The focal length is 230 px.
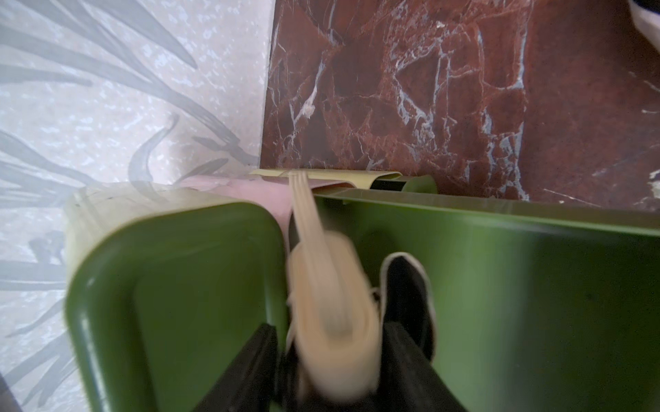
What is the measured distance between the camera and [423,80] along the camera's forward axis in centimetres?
20.1

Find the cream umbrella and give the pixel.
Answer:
[328,271]

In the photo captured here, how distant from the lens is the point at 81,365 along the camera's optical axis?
2.61 inches

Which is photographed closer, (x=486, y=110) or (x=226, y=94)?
(x=486, y=110)

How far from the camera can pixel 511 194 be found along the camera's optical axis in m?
0.171

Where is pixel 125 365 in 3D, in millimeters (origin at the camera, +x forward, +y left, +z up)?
(72, 64, -47)

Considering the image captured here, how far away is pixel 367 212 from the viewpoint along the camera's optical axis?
11.2cm

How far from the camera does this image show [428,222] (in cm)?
9.4

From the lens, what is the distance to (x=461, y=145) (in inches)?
7.42

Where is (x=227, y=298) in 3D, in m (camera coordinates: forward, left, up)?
(0.097, 0.043, -0.037)

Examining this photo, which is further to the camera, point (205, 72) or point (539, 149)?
point (205, 72)

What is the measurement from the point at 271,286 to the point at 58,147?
1.109 feet

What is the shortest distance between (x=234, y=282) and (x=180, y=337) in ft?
0.081

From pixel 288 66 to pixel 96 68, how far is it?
217 millimetres

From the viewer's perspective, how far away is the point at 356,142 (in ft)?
0.852

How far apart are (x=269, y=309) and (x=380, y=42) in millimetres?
236

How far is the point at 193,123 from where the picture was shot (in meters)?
0.348

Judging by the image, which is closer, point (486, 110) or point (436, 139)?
point (486, 110)
